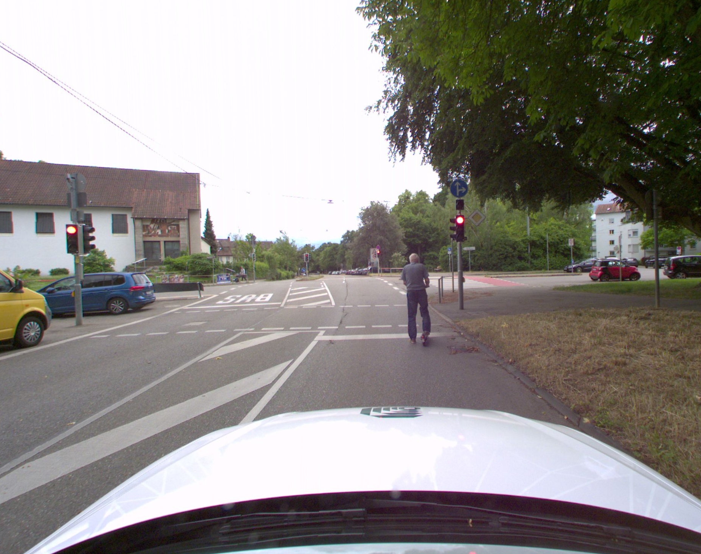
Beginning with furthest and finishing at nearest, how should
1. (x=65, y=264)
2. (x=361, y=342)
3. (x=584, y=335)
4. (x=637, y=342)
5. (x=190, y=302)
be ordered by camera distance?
(x=65, y=264) > (x=190, y=302) > (x=361, y=342) > (x=584, y=335) > (x=637, y=342)

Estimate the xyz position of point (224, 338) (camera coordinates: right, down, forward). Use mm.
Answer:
(-2754, 1337, 8559)

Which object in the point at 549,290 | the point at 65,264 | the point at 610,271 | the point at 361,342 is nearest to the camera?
the point at 361,342

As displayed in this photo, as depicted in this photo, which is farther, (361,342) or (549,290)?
(549,290)

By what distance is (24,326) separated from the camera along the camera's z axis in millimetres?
8647

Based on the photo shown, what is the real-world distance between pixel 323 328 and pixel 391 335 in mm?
1973

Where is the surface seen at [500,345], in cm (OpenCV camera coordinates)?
(251, 113, 592)

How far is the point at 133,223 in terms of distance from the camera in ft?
141

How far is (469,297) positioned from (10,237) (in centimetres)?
4781

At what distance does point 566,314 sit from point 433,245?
53.5 metres

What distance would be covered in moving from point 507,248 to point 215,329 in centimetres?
3733

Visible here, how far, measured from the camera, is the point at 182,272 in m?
37.3

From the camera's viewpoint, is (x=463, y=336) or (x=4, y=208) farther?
(x=4, y=208)

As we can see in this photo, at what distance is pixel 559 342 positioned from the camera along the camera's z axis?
546cm

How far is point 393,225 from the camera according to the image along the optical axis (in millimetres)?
60648

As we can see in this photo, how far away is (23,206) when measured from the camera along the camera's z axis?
4175 centimetres

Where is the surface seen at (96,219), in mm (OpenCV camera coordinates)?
(-28047, -6339, 44015)

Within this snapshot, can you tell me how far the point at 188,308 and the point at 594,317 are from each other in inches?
567

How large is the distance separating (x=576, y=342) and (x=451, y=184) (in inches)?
300

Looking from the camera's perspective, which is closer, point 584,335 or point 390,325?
point 584,335

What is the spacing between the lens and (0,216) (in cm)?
4141

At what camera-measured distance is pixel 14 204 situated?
40.8m

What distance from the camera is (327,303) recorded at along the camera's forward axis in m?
15.3
